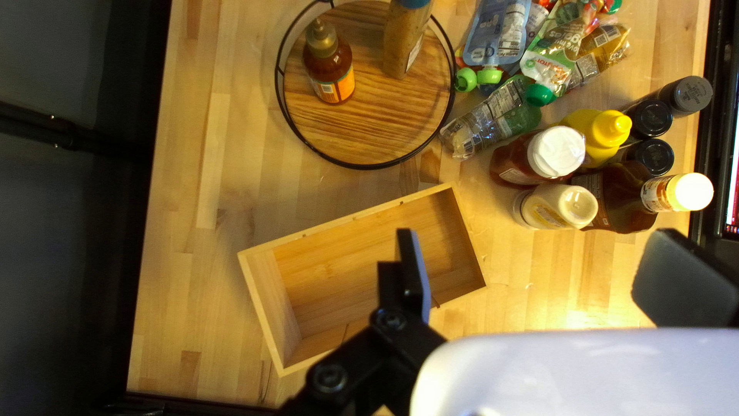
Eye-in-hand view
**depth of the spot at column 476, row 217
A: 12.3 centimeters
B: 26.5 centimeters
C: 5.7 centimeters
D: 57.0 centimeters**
D

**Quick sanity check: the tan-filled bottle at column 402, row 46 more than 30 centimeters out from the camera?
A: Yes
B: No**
A

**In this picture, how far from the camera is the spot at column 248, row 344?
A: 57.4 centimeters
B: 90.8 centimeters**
A

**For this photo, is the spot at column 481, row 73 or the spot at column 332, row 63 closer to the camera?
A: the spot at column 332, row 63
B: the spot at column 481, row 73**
A

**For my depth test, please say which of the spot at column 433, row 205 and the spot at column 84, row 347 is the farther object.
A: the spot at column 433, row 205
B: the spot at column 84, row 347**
B

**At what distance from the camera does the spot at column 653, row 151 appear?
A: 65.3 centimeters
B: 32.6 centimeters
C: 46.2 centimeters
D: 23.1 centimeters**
C

